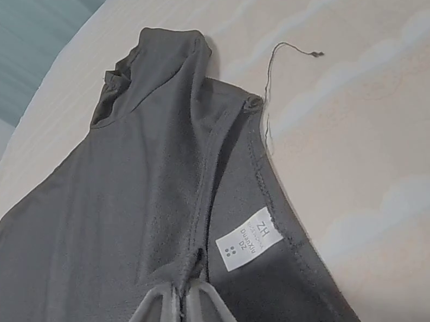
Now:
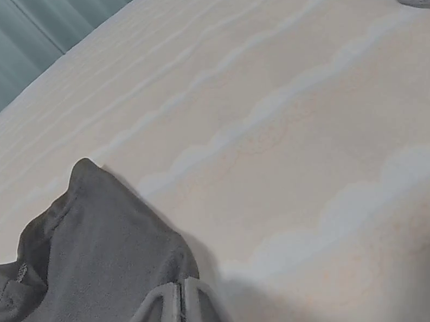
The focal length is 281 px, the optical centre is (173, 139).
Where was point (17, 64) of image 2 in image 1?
[72, 9]
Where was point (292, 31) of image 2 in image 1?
out of view
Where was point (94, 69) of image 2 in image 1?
out of view
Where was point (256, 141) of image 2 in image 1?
out of view
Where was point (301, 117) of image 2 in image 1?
out of view
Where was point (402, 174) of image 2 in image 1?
out of view
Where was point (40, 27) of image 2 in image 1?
out of view
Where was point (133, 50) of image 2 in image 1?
out of view
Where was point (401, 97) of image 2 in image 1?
out of view
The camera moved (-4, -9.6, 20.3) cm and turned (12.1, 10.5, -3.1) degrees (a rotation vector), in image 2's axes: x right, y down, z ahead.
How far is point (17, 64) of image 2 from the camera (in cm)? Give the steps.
Same point in image 1: (72, 9)
Lens distortion: too large to triangulate
Depth by eye ≈ 143.7 cm
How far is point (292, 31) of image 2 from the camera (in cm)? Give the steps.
Same point in image 1: out of view, so can't triangulate
Depth by eye ≈ 18.6 cm
